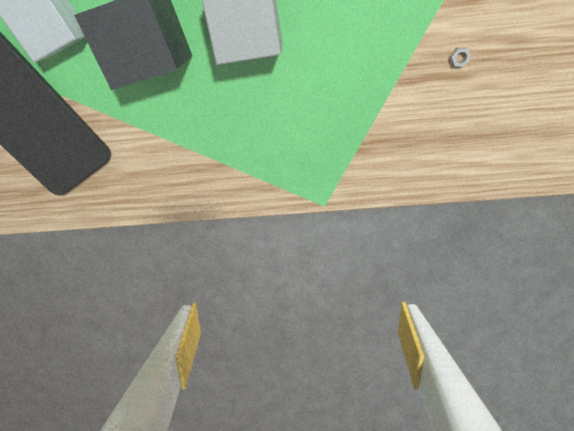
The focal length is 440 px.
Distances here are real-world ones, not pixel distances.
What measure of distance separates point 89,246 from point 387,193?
145.1cm

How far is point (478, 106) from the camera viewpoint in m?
0.361

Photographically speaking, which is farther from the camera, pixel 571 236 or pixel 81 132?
pixel 571 236

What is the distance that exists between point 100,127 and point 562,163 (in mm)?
405

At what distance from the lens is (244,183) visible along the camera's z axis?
1.318ft

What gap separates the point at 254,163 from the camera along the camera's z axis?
0.391m

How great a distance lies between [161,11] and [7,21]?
0.114 metres

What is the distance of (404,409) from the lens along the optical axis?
78.96 inches

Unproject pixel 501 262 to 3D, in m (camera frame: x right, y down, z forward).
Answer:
(0.781, 0.171, 1.586)

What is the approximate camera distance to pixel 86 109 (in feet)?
1.215

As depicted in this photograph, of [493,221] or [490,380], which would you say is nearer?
[493,221]

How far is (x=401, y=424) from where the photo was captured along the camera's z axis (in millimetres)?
2061

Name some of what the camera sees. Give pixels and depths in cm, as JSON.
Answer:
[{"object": "cube", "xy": [134, 39], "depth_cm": 29.3}, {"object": "phone", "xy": [44, 127], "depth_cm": 37.0}, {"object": "nut", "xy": [463, 60], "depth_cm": 34.0}, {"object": "block", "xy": [243, 29], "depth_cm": 29.3}]

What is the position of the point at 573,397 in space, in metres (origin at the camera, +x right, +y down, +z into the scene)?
(1.272, 0.806, 1.937)

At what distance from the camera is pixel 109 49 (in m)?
0.296

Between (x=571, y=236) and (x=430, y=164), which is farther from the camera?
(x=571, y=236)

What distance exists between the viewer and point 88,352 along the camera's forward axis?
73.71 inches

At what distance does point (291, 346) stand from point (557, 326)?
3.484 feet
